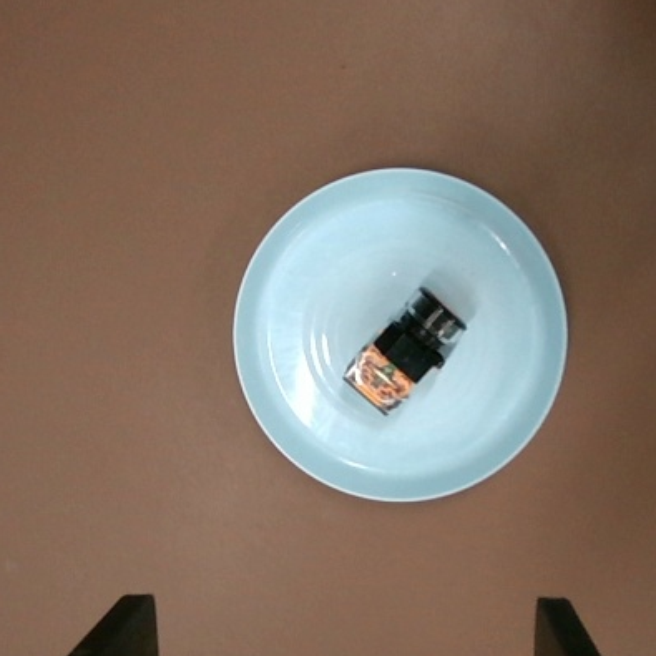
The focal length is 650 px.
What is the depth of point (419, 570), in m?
0.401
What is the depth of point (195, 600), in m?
0.411
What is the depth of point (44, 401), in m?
0.391
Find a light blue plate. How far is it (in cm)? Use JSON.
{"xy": [336, 269], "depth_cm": 36.5}
